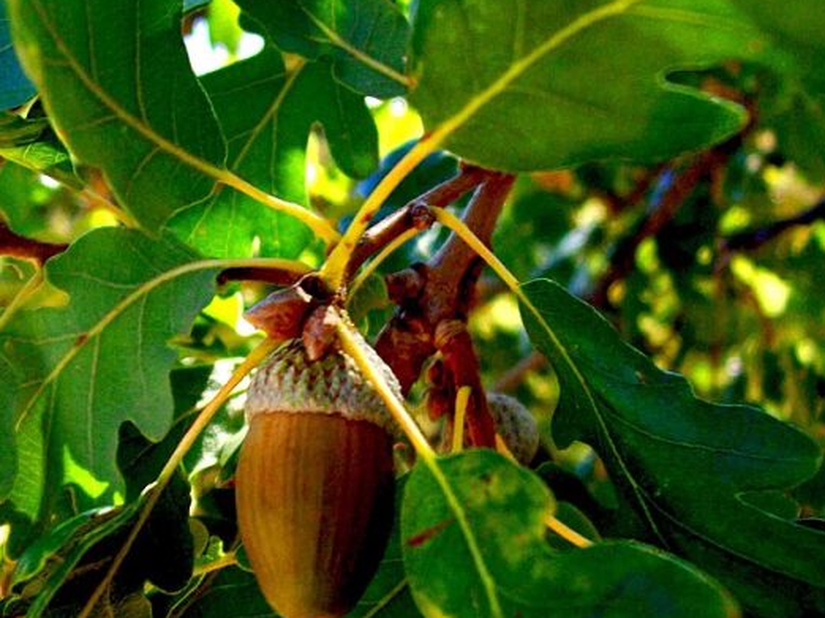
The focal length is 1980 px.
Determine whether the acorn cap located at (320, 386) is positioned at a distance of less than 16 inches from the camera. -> yes
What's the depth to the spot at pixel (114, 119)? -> approx. 7.9 inches
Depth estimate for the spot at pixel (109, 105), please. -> approx. 7.8 inches
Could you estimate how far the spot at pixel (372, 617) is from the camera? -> approx. 9.2 inches
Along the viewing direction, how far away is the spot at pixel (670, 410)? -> approx. 8.8 inches
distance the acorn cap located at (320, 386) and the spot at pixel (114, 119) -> approx. 1.4 inches
